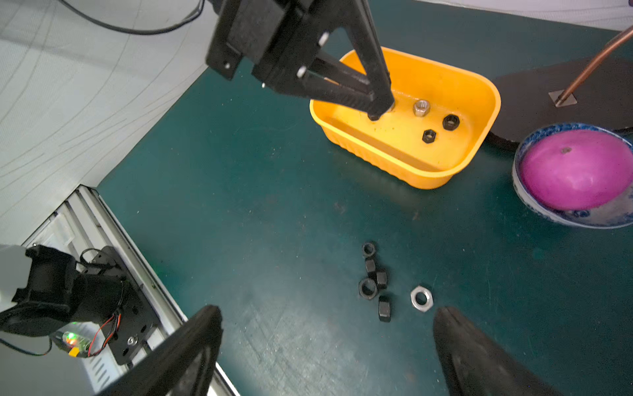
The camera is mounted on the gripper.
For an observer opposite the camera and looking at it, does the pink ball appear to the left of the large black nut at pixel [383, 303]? yes
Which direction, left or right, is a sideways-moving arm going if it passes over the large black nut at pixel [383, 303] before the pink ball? right
